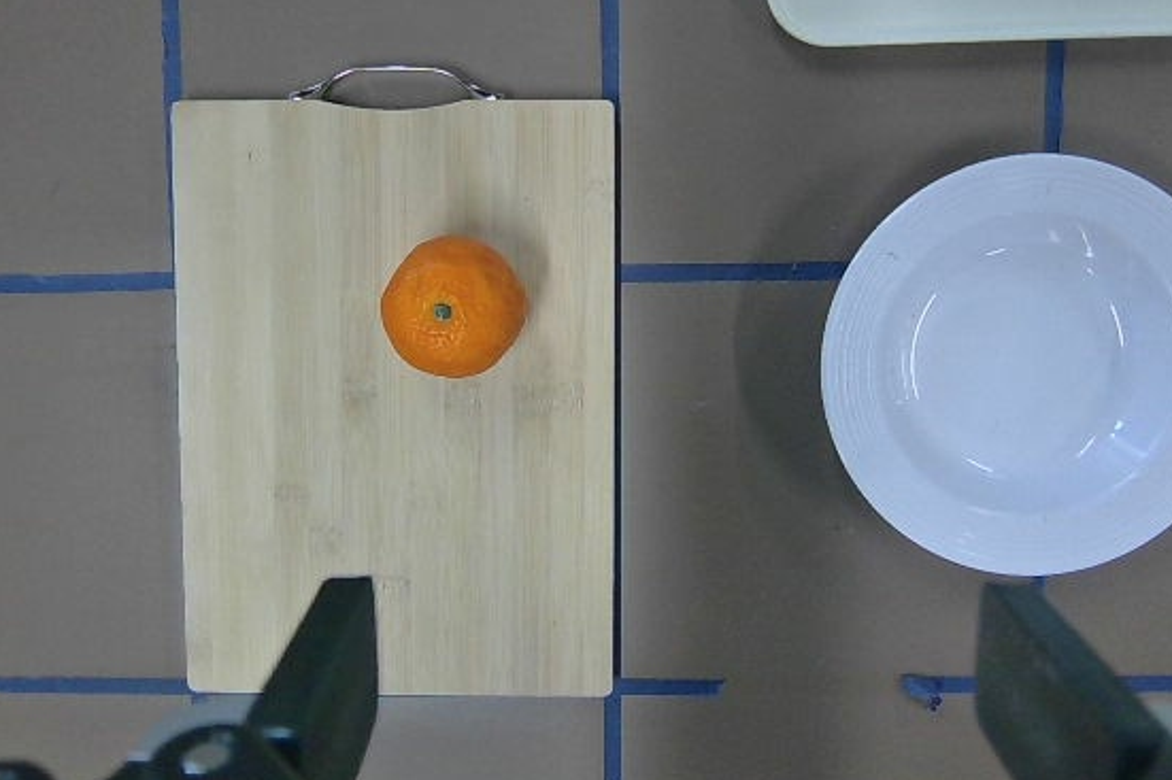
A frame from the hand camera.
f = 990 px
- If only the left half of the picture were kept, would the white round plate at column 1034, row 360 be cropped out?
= yes
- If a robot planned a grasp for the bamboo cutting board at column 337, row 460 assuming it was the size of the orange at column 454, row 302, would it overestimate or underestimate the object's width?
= underestimate
